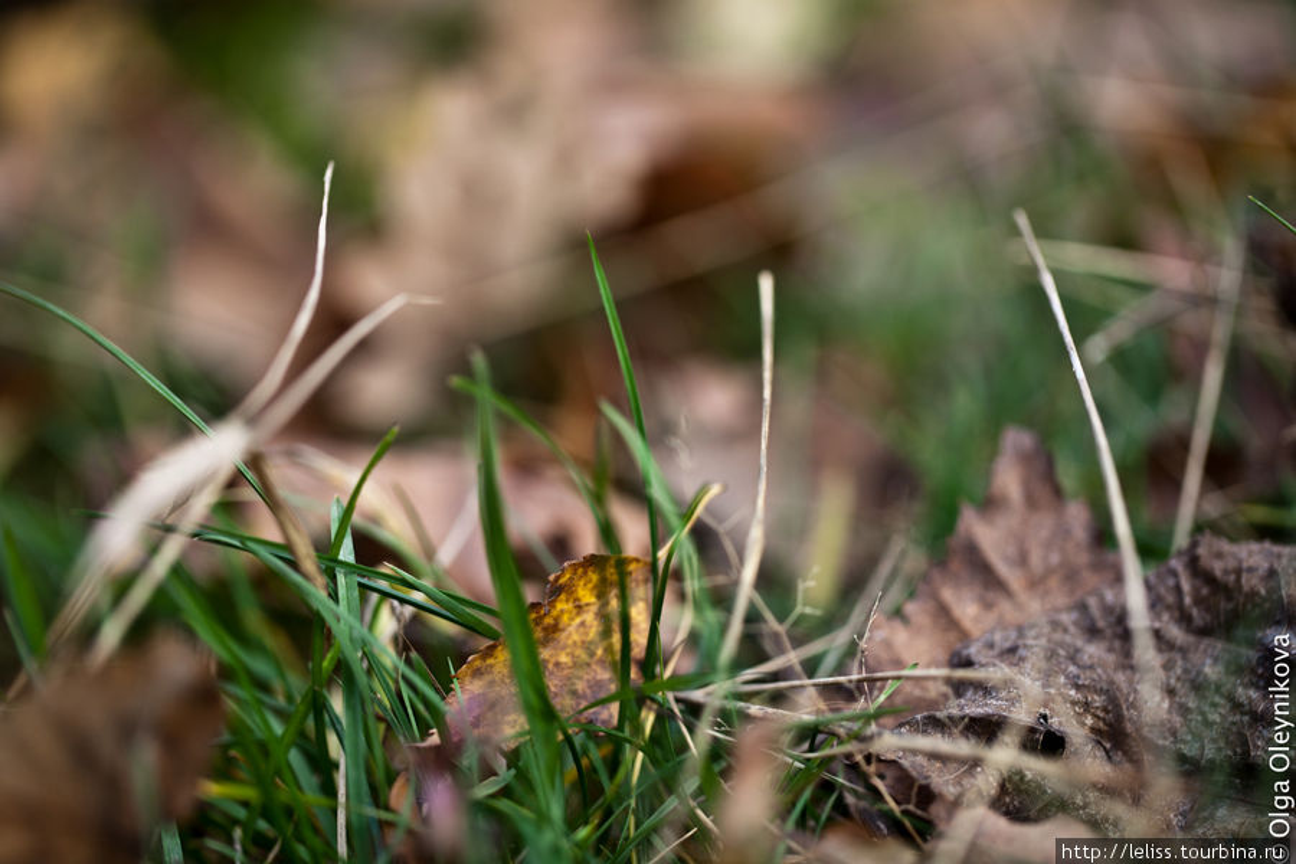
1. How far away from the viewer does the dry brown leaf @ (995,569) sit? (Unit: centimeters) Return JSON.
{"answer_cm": 25.6}
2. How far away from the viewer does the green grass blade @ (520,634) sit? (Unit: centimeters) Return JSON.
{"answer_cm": 20.2}
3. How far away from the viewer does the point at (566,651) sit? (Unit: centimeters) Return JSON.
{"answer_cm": 23.2}
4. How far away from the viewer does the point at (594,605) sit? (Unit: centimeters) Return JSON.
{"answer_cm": 23.2}
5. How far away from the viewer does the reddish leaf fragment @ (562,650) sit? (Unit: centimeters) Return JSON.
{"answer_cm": 23.2}
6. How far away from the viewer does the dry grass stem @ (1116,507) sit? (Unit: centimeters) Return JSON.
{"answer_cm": 21.5}
